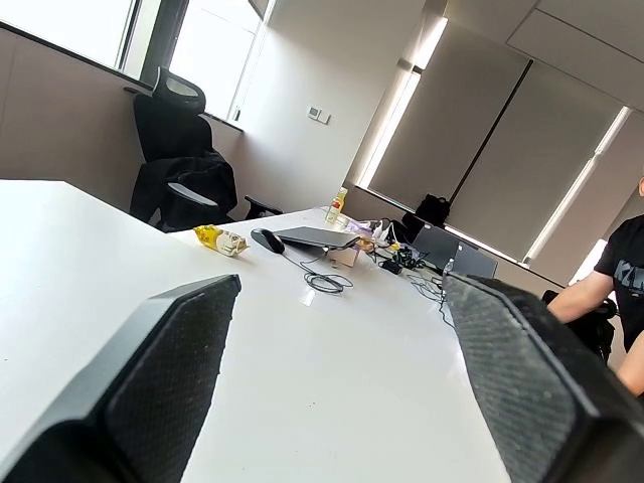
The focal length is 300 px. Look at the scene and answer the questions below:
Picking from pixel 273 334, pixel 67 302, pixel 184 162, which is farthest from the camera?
pixel 184 162

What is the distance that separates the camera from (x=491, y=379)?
0.071 metres

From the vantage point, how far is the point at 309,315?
22.18 inches

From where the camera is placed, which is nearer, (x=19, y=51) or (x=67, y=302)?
(x=67, y=302)

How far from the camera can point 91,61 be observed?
115.2 cm

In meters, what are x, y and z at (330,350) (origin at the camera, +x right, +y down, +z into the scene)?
(-0.004, 0.142, 0.487)

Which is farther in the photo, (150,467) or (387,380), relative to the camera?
(387,380)

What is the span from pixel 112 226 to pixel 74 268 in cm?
16.1

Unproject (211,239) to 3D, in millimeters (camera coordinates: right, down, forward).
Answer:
(-245, -44, 616)

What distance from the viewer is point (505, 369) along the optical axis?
0.065 m

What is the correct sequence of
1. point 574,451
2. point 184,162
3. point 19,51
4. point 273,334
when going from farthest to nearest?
1. point 184,162
2. point 19,51
3. point 273,334
4. point 574,451

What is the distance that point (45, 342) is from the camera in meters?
0.279

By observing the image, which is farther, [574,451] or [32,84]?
[32,84]

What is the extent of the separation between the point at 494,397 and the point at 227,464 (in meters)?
0.265

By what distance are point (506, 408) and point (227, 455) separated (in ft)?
0.897

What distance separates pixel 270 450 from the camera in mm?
287

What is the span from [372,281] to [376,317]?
0.269m

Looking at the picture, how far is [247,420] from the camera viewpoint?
30.4cm

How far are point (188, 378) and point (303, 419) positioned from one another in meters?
0.305

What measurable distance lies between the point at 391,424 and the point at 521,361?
1.280 feet

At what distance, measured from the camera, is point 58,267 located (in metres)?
0.376

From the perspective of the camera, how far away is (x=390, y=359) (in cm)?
55.4

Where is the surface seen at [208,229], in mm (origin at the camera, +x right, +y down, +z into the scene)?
(-251, -65, 617)
